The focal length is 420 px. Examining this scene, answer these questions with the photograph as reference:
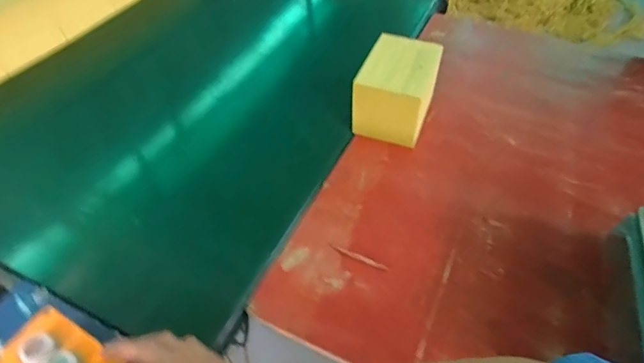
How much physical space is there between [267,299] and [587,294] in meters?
0.429

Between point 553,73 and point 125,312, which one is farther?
point 553,73

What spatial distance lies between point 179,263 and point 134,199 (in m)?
0.133

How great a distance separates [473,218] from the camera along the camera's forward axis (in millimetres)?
639

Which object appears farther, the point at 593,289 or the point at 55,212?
the point at 55,212

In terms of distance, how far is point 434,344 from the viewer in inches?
20.14

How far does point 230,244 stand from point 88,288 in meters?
0.227

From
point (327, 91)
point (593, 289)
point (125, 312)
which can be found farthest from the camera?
point (327, 91)

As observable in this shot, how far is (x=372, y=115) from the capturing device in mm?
727

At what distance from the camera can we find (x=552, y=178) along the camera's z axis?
70.2 cm

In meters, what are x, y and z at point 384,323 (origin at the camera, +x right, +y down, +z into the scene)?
(0.081, 0.181, 0.532)

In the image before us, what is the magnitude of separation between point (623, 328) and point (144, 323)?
679 millimetres

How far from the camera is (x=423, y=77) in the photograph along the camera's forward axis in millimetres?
703

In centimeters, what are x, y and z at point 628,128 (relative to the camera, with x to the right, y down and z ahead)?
(59.1, -10.2, 80.1)

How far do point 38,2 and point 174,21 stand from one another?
32.5 cm

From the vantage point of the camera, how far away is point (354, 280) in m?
0.573

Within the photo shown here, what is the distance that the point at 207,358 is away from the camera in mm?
385

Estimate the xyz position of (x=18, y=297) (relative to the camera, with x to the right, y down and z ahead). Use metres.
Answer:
(-0.385, 0.147, 0.527)

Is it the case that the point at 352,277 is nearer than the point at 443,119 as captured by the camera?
Yes

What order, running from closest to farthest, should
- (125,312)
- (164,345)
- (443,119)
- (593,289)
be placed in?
(164,345) → (593,289) → (125,312) → (443,119)

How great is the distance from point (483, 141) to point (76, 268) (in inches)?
28.09

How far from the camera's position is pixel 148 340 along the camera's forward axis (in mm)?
402

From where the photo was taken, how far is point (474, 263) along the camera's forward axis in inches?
23.22
